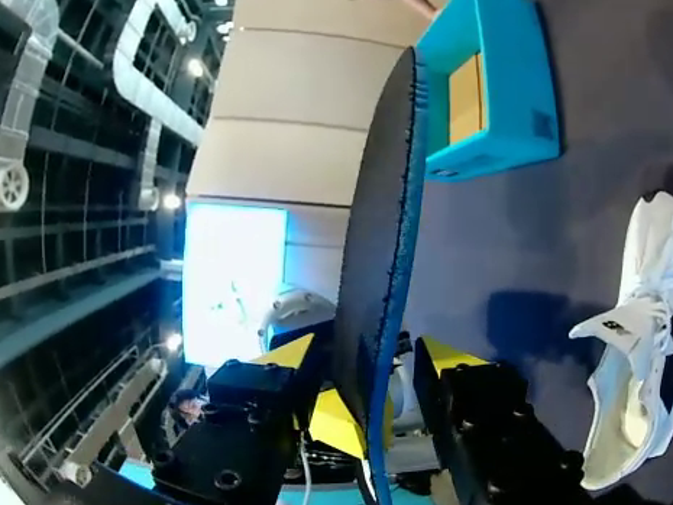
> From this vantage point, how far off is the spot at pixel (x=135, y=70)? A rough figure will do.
3.51 meters
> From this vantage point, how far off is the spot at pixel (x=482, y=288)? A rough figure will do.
0.54 meters
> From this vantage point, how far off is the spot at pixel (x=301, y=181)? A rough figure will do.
1.96 meters
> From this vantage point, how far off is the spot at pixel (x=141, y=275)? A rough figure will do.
5.40 meters
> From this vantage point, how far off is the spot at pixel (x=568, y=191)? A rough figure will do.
0.33 meters
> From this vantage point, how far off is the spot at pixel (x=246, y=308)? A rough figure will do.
1.81 meters
